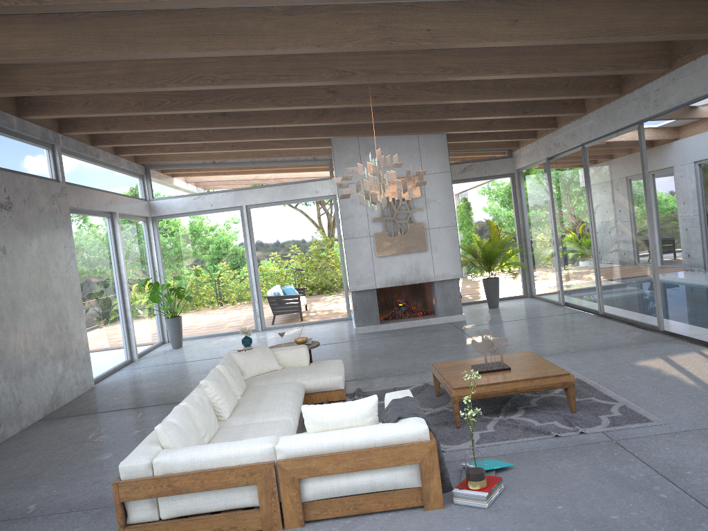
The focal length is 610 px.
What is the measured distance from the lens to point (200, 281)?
496 inches

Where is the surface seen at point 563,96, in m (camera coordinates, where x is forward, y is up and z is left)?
(7.97, 2.20, -2.73)

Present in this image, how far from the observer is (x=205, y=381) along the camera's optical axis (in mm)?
5159

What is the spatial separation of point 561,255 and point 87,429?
8.42 metres

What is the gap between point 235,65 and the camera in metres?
6.68

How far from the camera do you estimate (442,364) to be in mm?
6081

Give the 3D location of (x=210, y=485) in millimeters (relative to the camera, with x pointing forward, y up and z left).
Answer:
(3685, -1319, 862)

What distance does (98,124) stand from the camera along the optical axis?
29.4 ft

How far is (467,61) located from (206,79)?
9.38ft

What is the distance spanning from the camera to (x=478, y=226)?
13135 millimetres

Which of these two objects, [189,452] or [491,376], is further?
[491,376]

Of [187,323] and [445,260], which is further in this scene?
[187,323]

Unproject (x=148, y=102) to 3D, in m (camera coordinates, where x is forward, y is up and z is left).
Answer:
(7.82, 2.08, 2.62)

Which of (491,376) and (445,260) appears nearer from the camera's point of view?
(491,376)

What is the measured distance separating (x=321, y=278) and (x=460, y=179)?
3.64 metres

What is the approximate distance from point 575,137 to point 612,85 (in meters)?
1.75

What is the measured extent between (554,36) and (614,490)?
3.94 m

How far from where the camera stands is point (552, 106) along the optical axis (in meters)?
9.14

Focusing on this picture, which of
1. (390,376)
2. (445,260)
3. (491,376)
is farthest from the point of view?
(445,260)

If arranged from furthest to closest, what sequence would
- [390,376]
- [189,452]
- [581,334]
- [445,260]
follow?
[445,260] > [581,334] > [390,376] > [189,452]

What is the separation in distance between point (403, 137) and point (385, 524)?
8.21 m

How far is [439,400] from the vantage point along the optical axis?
6.05 metres

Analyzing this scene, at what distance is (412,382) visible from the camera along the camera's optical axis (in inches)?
274
